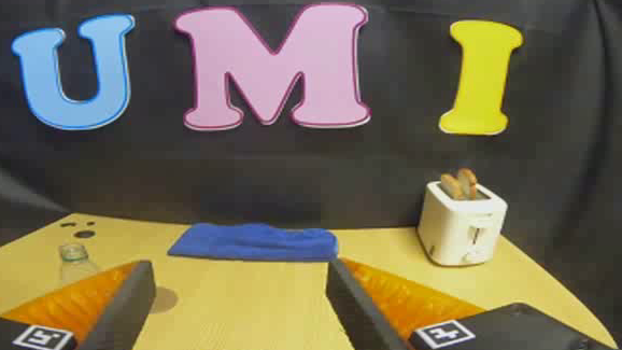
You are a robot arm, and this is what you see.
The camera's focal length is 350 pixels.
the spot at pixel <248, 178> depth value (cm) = 75
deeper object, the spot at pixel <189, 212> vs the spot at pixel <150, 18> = spot at pixel <189, 212>
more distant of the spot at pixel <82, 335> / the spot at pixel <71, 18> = spot at pixel <71, 18>
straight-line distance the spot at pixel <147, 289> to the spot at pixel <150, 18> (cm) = 71
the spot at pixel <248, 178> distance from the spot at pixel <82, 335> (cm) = 69
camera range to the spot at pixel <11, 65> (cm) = 59
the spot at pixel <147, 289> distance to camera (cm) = 13
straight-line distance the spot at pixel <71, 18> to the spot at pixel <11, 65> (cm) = 24
